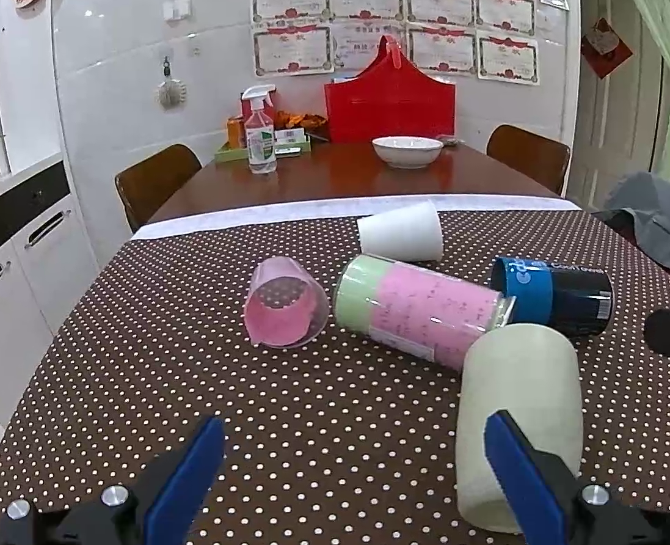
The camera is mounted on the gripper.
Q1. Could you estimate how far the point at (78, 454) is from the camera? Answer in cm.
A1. 22 cm.

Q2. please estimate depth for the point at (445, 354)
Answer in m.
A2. 0.26 m.

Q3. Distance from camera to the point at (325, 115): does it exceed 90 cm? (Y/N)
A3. Y.

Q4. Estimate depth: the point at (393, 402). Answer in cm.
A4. 26 cm.

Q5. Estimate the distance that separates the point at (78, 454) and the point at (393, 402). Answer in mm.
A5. 252 mm.

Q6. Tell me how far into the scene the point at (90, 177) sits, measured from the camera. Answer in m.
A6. 1.31 m.

